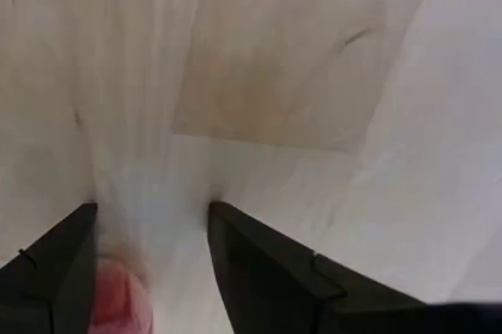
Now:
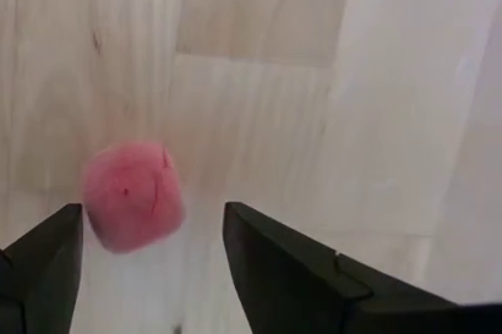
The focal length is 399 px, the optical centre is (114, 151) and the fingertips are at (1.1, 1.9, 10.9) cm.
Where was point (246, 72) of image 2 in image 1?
[255, 152]
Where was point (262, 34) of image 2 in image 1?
[280, 114]
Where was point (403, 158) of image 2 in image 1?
[420, 243]
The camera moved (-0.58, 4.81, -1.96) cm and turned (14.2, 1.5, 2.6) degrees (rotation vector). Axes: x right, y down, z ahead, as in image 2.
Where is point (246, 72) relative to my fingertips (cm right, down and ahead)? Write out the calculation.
In image 1: (255, 152)
Lens distortion: small
Without the rotation = (255, 152) rotated by (-14.2, -1.5, -2.6) degrees = (250, 246)
Parallax in y = 246 − 72 = 174 px
Pixels from centre = 246 − 151 = 95 px
Depth = (focal length × move down − pixels from centre × move ahead) ÷ parallax = (399 × 4.81 − 95 × (-1.96)) ÷ 174 = (1919.19 − (-186.2)) ÷ 174 = 2105.39 ÷ 174 = 12.1 cm
Right of the camera = (x − centre x) × depth ÷ focal length = (246 − 114) × 12.1 ÷ 399 = 4.0 cm
Down from the camera = (y − centre y) × depth ÷ focal length = (72 − 151) × 12.1 ÷ 399 = -2.4 cm
Offset = (right, down, depth) − fingertips = (4.0, -2.4, 12.1) − (1.1, 1.9, 10.9) = (2.9, -4.3, 1.2) cm
Is that point where the fingertips would close? no
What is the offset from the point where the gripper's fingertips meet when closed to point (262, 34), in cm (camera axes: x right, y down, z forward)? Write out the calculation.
In image 1: (280, 114)
Lens distortion: small
Without the rotation = (280, 114) rotated by (-14.2, -1.5, -2.6) degrees = (269, 206)
Parallax in y = 206 − 34 = 172 px
Pixels from centre = 206 − 151 = 55 px
Depth = (focal length × move down − pixels from centre × move ahead) ÷ parallax = (399 × 4.81 − 55 × (-1.96)) ÷ 172 = (1919.19 − (-107.8)) ÷ 172 = 2026.99 ÷ 172 = 11.8 cm
Right of the camera = (x − centre x) × depth ÷ focal length = (262 − 114) × 11.8 ÷ 399 = 4.4 cm
Down from the camera = (y − centre y) × depth ÷ focal length = (34 − 151) × 11.8 ÷ 399 = -3.5 cm
Offset = (right, down, depth) − fingertips = (4.4, -3.5, 11.8) − (1.1, 1.9, 10.9) = (3.3, -5.4, 0.9) cm
Is that point where the fingertips would close? no
